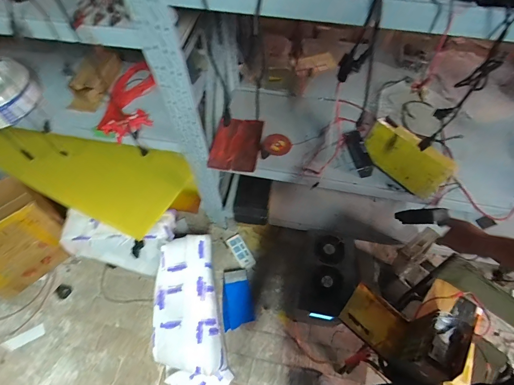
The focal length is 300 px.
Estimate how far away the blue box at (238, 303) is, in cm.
141.1
